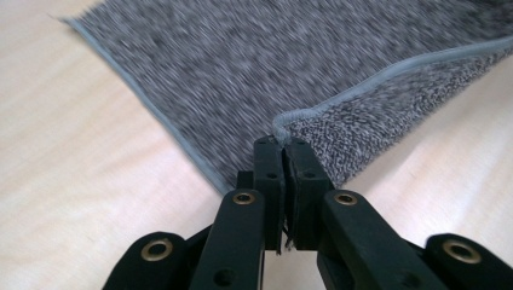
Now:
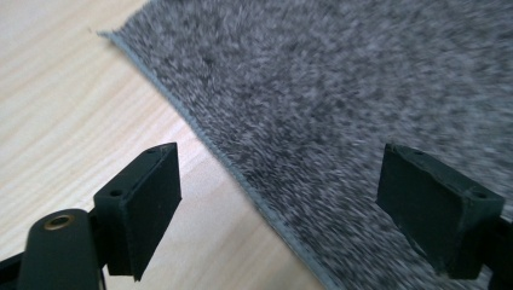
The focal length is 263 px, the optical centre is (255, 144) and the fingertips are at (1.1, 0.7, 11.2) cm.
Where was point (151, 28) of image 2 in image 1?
[110, 17]
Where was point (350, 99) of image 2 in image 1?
[280, 70]
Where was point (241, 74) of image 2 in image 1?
[187, 52]
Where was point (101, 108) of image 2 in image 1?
[57, 83]
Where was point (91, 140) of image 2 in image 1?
[45, 112]
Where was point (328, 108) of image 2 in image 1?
[260, 76]
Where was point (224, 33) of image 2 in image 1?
[175, 20]
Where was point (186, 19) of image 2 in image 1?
[143, 10]
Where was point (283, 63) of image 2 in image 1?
[226, 43]
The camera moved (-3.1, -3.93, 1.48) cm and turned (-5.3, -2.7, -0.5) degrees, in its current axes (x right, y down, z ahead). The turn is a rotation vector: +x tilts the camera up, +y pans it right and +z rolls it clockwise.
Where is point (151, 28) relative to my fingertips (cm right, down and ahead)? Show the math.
Match in image 1: (110, 17)
Lens distortion: small
With the camera's turn undone = (110, 17) rotated by (5.3, 2.7, 0.5) degrees = (120, -12)
Shift in y = -12 − 28 = -40 px
Pixels from centre = -12 − 144 = -156 px
Depth = (focal length × move down − pixels from centre × move ahead) ÷ shift = (263 × (-3.93) − (-156) × 1.48) ÷ (-40) = (-1033.59 − (-230.88)) ÷ (-40) = -802.71 ÷ (-40) = 20.1 cm
Right of the camera = (x − centre x) × depth ÷ focal length = (151 − 255) × 20.1 ÷ 263 = -7.9 cm
Down from the camera = (y − centre y) × depth ÷ focal length = (28 − 144) × 20.1 ÷ 263 = -8.9 cm
From the fingertips = (right, down, depth) − fingertips = (-7.9, -8.9, 20.1) − (1.1, 0.7, 11.2) = (-9.0, -9.6, 8.9) cm
Is that point where the fingertips would close? no
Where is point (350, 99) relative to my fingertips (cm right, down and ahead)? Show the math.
Match in image 1: (280, 70)
Lens distortion: small
With the camera's turn undone = (280, 70) rotated by (5.3, 2.7, 0.5) degrees = (294, 43)
Shift in x = 294 − 350 = -56 px
Pixels from centre = 294 − 255 = 39 px
Depth = (focal length × move right − pixels from centre × move ahead) ÷ shift = (263 × (-3.1) − 39 × 1.48) ÷ (-56) = (-815.3 − 57.72) ÷ (-56) = -873.02 ÷ (-56) = 15.6 cm
Right of the camera = (x − centre x) × depth ÷ focal length = (350 − 255) × 15.6 ÷ 263 = 5.6 cm
Down from the camera = (y − centre y) × depth ÷ focal length = (99 − 144) × 15.6 ÷ 263 = -2.7 cm
From the fingertips = (right, down, depth) − fingertips = (5.6, -2.7, 15.6) − (1.1, 0.7, 11.2) = (4.5, -3.4, 4.4) cm
Is that point where the fingertips would close? no
